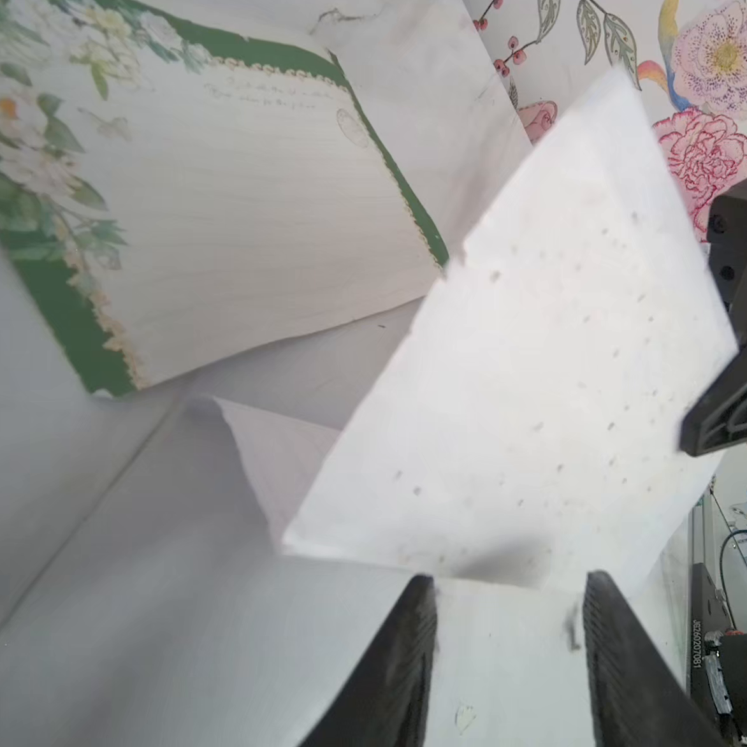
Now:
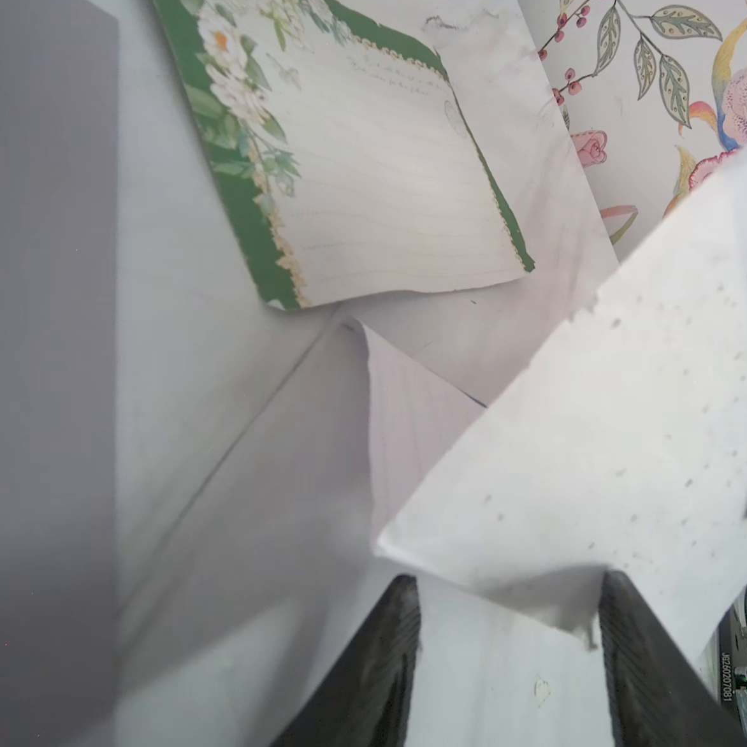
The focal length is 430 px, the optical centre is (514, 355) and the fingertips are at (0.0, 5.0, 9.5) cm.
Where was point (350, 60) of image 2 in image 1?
[208, 88]
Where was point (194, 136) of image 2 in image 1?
out of view
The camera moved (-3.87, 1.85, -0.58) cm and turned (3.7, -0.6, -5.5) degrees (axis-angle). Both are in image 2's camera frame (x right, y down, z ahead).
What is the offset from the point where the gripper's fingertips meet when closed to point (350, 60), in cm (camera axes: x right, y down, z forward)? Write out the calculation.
In image 1: (208, 88)
Lens distortion: small
Corrected for the turn = (208, 88) rotated by (-3.7, 0.6, 5.5) degrees = (251, 101)
Parallax in x = 251 - 350 = -99 px
Pixels from centre = 251 - 514 = -263 px
Depth = (focal length · move right - pixels from centre · move ahead) / parallax = (430 · (-3.87) - (-263) · (-0.58)) / (-99) = (-1664.1 - 152.54) / (-99) = -1816.64 / (-99) = 18.3 cm
Right of the camera ≈ -7.0 cm
Down from the camera ≈ -11.8 cm
Offset = (right, down, depth) - fingertips = (-7.0, -11.8, 18.3) - (0.0, 5.0, 9.5) = (-7.0, -16.8, 8.8) cm
Is that point where the fingertips would close? no
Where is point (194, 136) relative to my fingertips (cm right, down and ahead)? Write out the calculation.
In image 1: out of view, so can't triangulate
Depth ≈ 10.8 cm
Right of the camera ≈ -8.0 cm
Down from the camera ≈ -5.2 cm
Offset = (right, down, depth) - fingertips = (-8.0, -5.2, 10.8) - (0.0, 5.0, 9.5) = (-8.0, -10.2, 1.3) cm
Is that point where the fingertips would close? no
